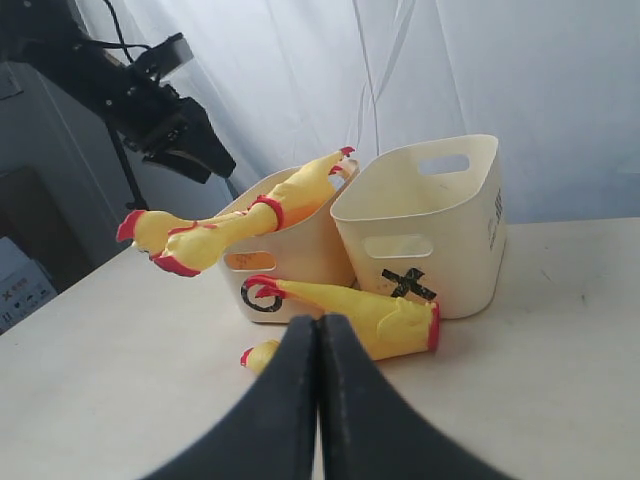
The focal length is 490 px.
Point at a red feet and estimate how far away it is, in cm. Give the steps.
Position in the image: (127, 227)
Edge pixels: (121, 241), (137, 210)
Apparent span = √((137 - 121)² + (241 - 210)²) = 35 px
True span ≈ 3.9 cm
Distance = focal length × true span / apparent span = 490 × 3.9 / 35 = 54.6 cm
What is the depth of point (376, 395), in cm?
8.0
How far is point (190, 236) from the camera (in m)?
0.500
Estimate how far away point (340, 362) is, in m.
0.091
